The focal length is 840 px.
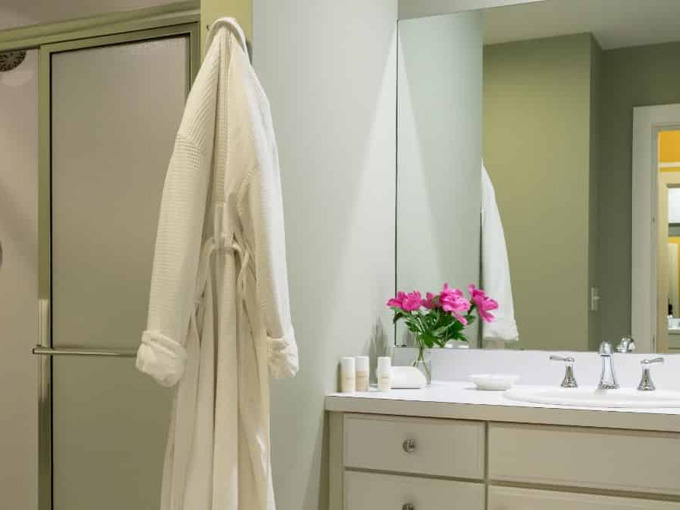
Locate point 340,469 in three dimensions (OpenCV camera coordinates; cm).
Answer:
(0, 59, 232)

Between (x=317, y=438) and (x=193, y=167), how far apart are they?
34.7 inches

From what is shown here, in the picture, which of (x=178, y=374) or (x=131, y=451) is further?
(x=131, y=451)

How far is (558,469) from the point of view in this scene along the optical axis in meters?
2.14

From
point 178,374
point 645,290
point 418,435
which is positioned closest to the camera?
point 178,374

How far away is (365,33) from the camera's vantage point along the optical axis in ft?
8.56

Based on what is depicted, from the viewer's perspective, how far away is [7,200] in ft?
9.69

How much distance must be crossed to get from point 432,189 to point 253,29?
1112 mm

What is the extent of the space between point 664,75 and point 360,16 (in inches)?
37.3

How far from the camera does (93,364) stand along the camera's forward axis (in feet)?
8.13

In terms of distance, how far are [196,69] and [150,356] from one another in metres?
0.95

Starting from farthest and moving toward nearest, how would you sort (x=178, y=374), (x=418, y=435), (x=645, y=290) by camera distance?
(x=645, y=290) > (x=418, y=435) > (x=178, y=374)

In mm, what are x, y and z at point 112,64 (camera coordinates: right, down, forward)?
(-678, -568, 2457)

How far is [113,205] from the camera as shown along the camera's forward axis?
246cm

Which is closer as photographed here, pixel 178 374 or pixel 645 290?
pixel 178 374

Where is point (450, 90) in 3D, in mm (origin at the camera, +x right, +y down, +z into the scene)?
(370, -555, 2879)

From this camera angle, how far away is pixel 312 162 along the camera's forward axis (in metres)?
2.26

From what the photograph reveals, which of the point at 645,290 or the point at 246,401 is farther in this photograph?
the point at 645,290

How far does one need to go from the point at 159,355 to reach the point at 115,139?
0.98 m

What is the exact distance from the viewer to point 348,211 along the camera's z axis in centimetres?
251

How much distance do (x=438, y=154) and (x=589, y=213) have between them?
52 centimetres

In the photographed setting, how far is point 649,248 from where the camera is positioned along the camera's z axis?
2.70m

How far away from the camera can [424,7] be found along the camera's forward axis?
2.87 metres
